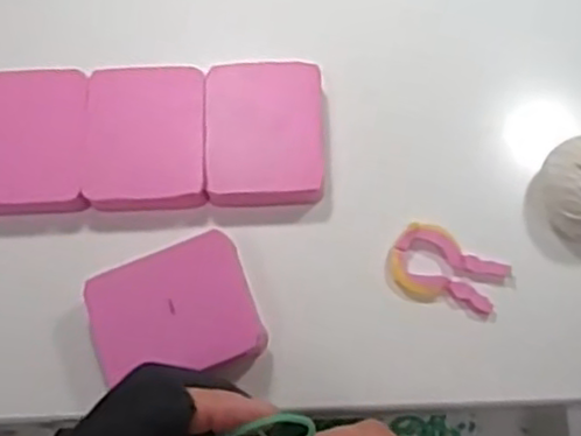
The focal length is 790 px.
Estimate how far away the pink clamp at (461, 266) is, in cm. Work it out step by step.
Edges: (388, 256), (493, 308)
Physical size ≈ 5.6 cm
Apparent size = sqrt((493 - 388)^2 + (308 - 256)^2) = 117 px
Depth = focal length * physical size / apparent size = 790 * 5.6 / 117 = 37.8 cm
